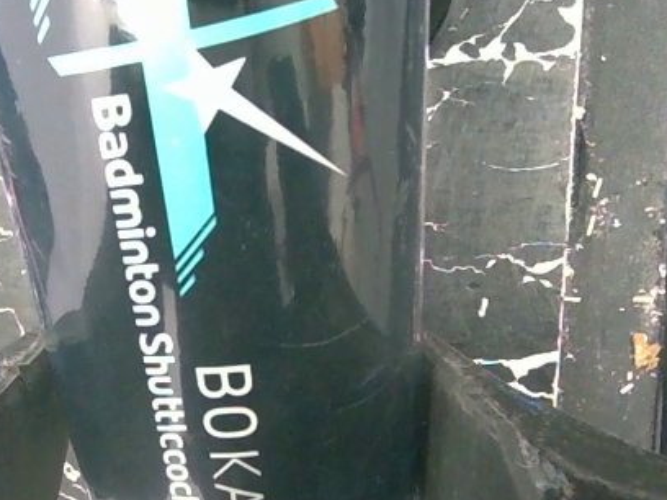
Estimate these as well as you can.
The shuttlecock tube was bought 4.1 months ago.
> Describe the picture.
A glossy black badminton shuttlecock tube with teal and white markings lies between dark gripper fingers, over a worn black surface with white marks.
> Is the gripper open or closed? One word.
Open
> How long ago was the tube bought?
The tube was bought 4.1 months ago.
> Looking at this photo, what's the depth of the long black tube located at (224, 170)? Measure in centimeters. Leave out the unit.
8.3
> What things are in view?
A shiny black shuttlecock tube, dark gripper fingers and a worn black surface with white cracks.
